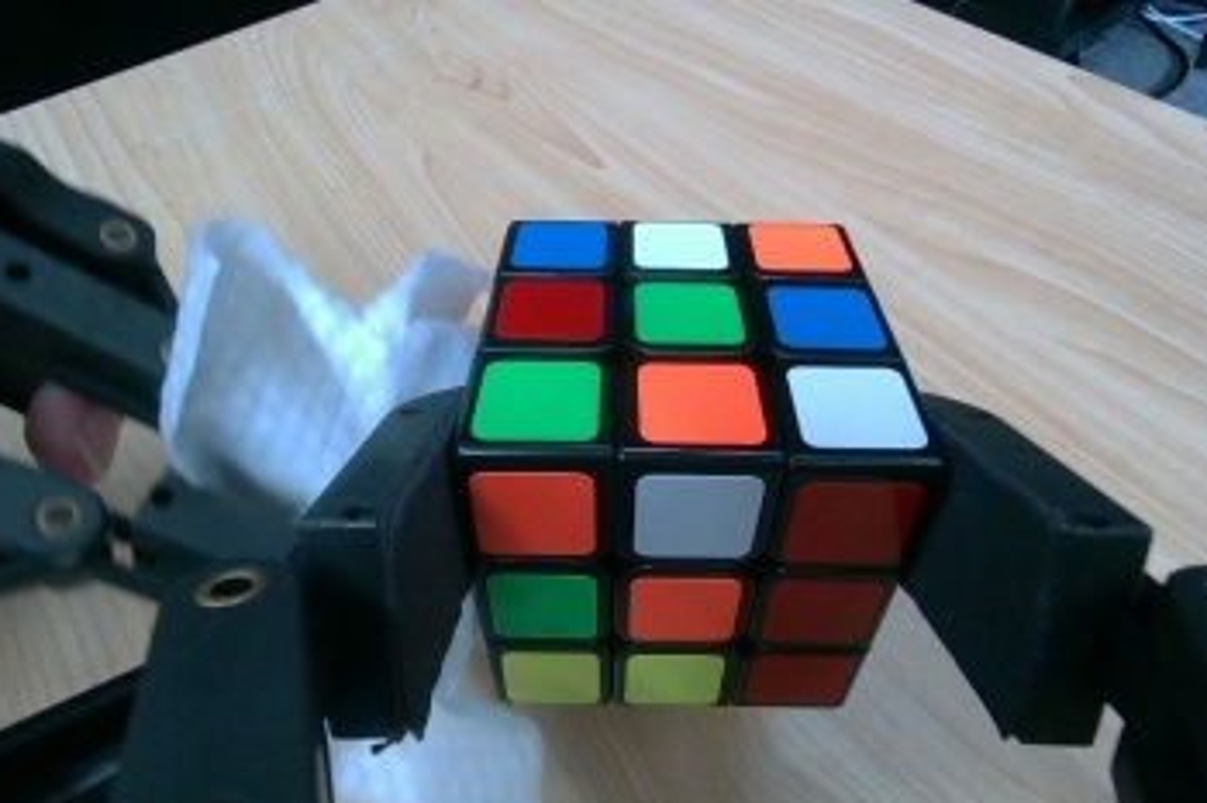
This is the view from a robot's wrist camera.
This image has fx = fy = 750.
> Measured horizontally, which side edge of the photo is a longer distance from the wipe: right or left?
Right
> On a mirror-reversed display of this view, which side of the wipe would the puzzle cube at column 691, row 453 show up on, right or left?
Left
